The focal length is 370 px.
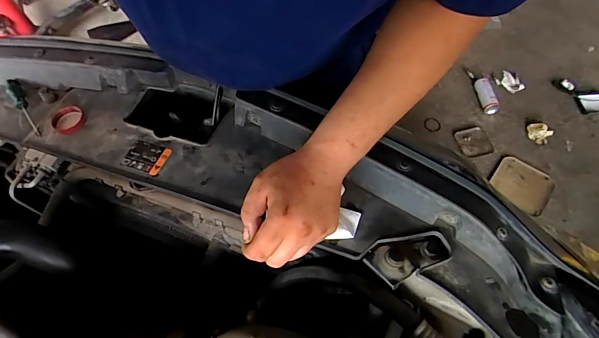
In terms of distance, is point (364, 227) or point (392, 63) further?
point (364, 227)

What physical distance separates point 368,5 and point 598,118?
1.643 m

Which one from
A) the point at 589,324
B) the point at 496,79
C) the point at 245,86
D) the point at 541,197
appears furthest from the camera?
the point at 496,79

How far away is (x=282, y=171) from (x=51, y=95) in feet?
1.410

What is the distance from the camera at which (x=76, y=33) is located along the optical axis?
202.6 centimetres

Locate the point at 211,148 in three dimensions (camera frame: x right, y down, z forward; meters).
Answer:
(-0.122, -0.028, 0.509)

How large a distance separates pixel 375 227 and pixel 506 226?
14.2 cm

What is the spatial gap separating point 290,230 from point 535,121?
152.8cm

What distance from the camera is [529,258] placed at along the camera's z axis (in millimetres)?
392

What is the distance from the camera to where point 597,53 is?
5.607 ft

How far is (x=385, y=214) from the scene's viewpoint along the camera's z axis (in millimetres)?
450

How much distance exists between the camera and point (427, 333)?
16.25 inches

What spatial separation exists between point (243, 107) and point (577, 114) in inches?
64.52

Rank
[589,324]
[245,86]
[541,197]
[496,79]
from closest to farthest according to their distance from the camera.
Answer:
[589,324] < [245,86] < [541,197] < [496,79]

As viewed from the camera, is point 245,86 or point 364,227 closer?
point 364,227

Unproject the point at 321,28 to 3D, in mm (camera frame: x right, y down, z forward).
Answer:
(22, -139, 364)

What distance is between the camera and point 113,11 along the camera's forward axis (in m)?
2.114

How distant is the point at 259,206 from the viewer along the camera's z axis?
0.408m

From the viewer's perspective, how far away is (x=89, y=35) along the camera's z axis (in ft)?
6.517

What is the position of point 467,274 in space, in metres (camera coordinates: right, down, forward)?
(0.184, 0.114, 0.400)

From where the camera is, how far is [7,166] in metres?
0.711

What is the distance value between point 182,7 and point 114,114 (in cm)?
28.1
